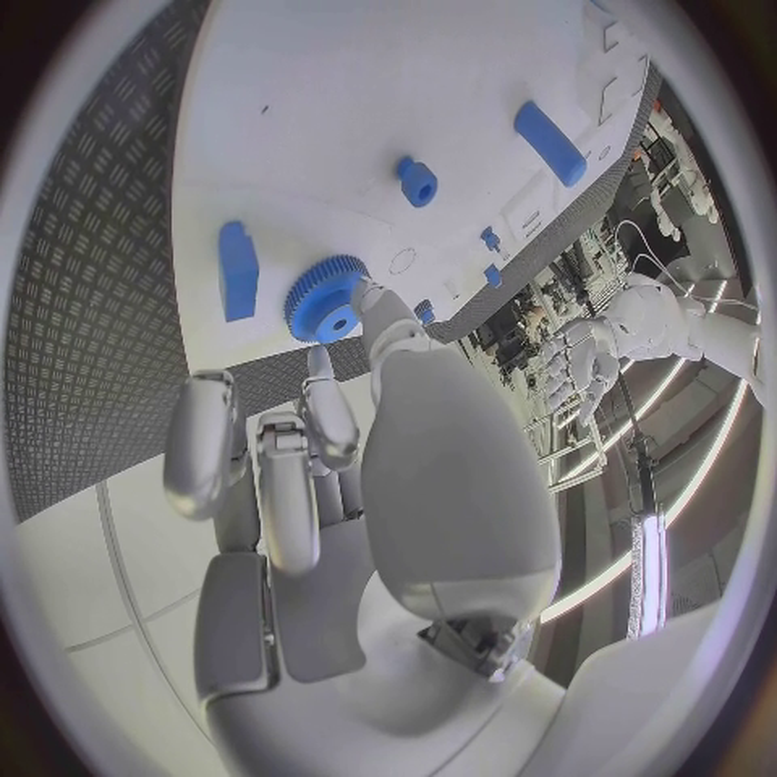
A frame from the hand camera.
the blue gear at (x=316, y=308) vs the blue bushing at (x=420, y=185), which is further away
the blue gear
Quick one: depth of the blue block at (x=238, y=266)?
approximately 5.9 centimetres
